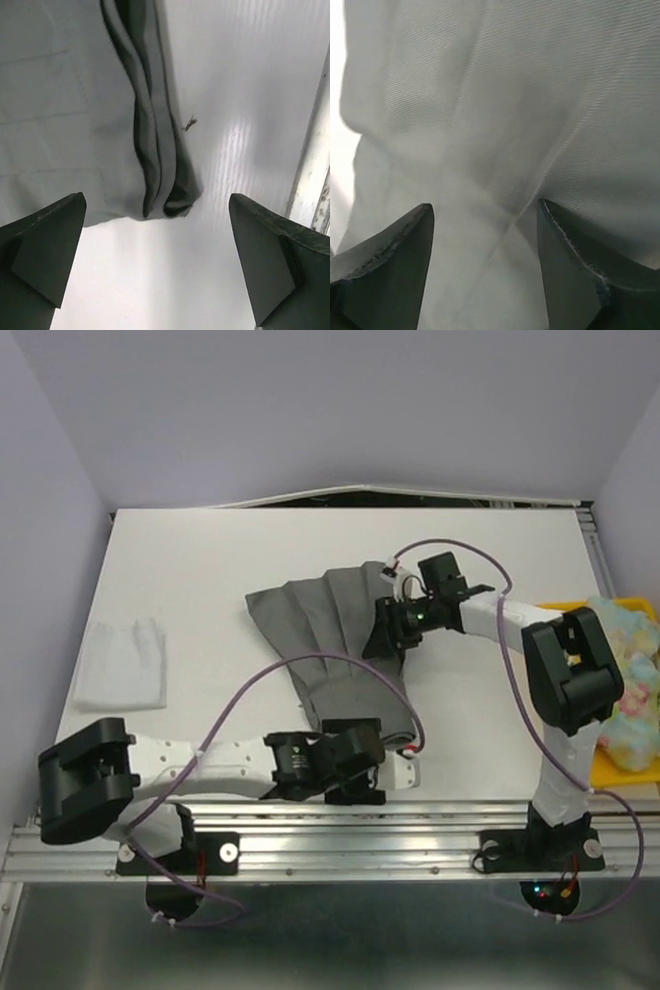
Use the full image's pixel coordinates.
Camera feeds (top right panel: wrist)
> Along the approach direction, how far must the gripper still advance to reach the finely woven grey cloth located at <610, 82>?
1.9 centimetres
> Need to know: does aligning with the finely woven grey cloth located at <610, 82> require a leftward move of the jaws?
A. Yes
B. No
B. No
